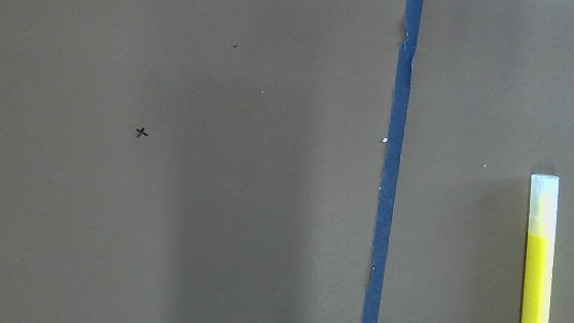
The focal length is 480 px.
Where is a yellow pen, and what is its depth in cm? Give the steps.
Location: (542, 216)
Edges: (526, 262), (552, 264)
Apparent span = sqrt((552 - 526)^2 + (264 - 262)^2) = 26 px
Physical span: about 1.6 cm
Depth = focal length * physical span / apparent span = 480 * 1.6 / 26 = 29.5 cm
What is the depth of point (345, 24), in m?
0.301
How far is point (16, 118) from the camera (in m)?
0.322
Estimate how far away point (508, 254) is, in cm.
30.1
